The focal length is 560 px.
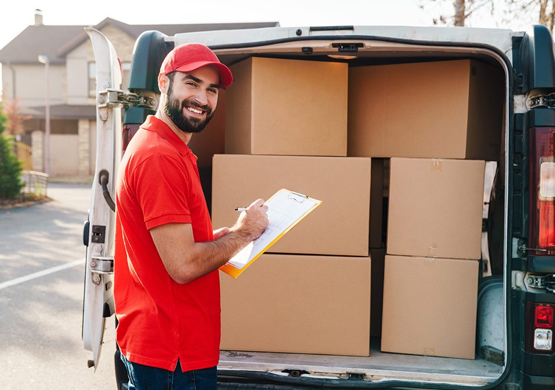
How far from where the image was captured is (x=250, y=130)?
112 inches

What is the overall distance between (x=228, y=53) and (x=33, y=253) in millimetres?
6987

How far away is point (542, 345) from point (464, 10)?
6038mm

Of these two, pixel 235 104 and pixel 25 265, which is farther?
pixel 25 265

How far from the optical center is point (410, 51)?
2.72m

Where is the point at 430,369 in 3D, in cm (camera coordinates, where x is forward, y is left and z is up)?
(260, -72, -82)

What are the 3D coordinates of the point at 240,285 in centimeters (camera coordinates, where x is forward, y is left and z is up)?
(280, 19, -46)

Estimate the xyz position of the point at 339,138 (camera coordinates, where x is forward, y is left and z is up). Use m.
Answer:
(2.96, -0.33, 0.30)

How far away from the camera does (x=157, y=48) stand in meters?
2.60

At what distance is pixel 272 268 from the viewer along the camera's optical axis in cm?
278

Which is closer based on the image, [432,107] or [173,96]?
[173,96]

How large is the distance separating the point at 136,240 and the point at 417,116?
73.5 inches

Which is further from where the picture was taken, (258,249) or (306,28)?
(306,28)

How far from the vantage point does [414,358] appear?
2.80 m

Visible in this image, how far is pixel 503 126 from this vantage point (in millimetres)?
3047

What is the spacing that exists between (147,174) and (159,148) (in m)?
0.10

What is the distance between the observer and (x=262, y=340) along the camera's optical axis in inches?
110

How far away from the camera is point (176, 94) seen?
1895 millimetres

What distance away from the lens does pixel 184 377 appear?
69.6 inches

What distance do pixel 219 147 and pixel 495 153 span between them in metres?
1.71

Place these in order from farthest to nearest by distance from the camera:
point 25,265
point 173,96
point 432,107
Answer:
point 25,265 > point 432,107 > point 173,96

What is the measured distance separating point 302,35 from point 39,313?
4243mm

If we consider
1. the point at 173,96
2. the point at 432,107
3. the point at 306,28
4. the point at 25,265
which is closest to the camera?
the point at 173,96
